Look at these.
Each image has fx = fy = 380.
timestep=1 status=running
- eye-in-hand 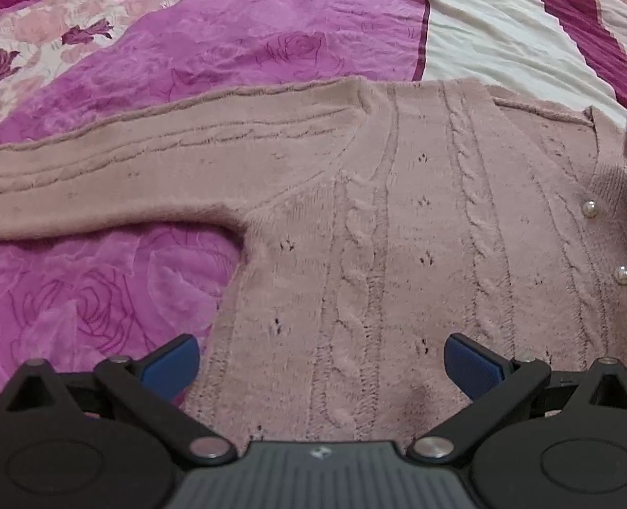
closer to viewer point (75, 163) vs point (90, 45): point (75, 163)
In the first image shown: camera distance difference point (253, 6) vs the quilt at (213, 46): 3.7 inches
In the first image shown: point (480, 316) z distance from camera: 7.2 inches
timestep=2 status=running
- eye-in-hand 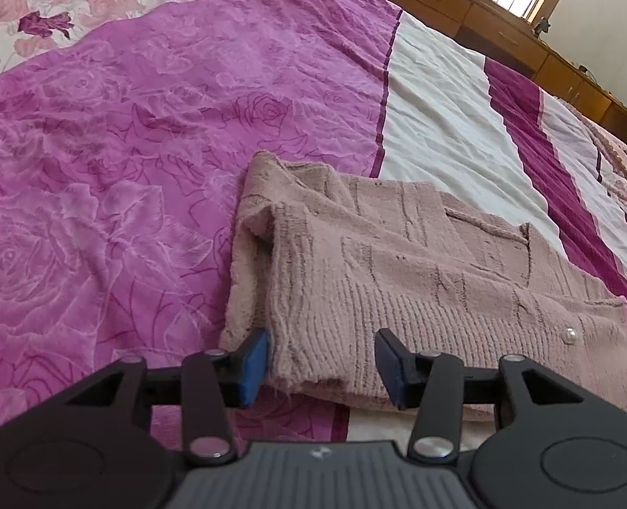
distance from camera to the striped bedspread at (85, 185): 9.0 inches
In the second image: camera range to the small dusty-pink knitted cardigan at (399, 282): 10.0 inches
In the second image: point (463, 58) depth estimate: 35.7 inches
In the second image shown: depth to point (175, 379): 3.5 inches
